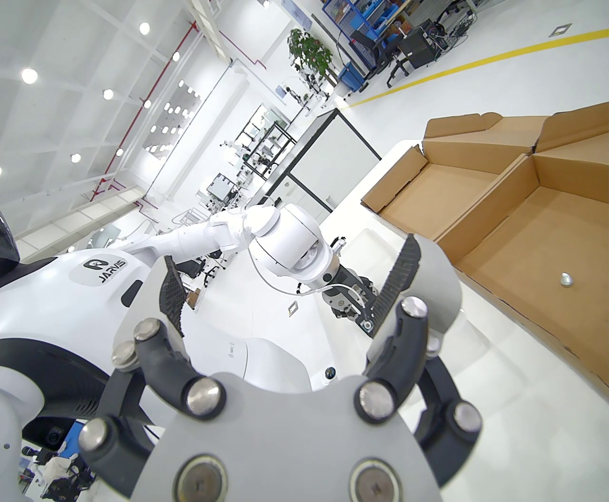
Estimate the real-world distance between the point at (56,170) and the point at (191,57).
A. 3.81 m
B. 1.87 m
A.
Which lies at a shorter distance from the camera: the point at (518,233) or the point at (191,57)?
A. the point at (518,233)
B. the point at (191,57)
A.
So which is further, the point at (366,66) or the point at (233,189)?
A. the point at (233,189)
B. the point at (366,66)
A.
Estimate the distance from the camera to the point at (56,170).
A. 6.87 m
B. 16.67 m
C. 4.41 m
D. 10.70 m
C.
The point at (129,342) is how far from the camera?
A. 0.35 m
B. 0.08 m
C. 0.16 m
B.
The point at (178,122) — depth?
A. 5.51 m
B. 9.50 m
C. 28.31 m
D. 16.40 m
A.
how far apart the point at (178,122) and the point at (233,189)
A. 2.15 m
B. 3.21 m
C. 4.79 m
D. 1.44 m
A.
